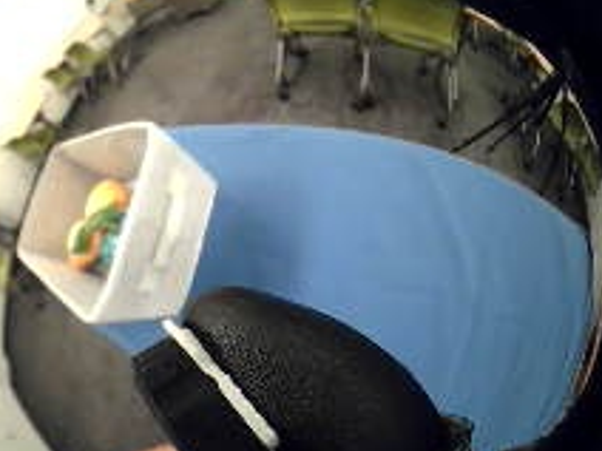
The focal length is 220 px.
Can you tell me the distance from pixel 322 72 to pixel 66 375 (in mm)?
2872

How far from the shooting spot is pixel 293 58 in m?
1.429

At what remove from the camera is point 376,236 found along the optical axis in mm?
310

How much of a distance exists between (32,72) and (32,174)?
1.311 meters

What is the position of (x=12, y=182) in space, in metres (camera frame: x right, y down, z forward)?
(-2.836, -0.478, 0.879)

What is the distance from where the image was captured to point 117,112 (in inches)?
55.57

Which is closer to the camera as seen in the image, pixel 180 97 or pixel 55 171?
pixel 55 171

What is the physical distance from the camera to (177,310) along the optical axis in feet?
0.902

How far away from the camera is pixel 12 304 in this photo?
2.744ft

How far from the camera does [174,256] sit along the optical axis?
0.812ft

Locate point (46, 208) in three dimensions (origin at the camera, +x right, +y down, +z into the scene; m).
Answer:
(-0.455, -0.033, 0.218)

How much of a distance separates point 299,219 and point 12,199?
9.625 feet

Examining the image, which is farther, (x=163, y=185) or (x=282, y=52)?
(x=282, y=52)

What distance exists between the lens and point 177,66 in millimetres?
1528

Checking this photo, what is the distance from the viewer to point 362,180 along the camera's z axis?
335 millimetres

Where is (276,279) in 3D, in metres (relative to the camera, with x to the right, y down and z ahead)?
(-0.030, 0.073, 0.301)

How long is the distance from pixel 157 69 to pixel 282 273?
7.913 ft

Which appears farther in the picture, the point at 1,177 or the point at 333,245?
the point at 1,177

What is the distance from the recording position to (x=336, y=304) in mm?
290

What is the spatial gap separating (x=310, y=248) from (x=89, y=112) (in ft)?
9.405

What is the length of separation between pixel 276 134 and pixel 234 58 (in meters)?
1.698
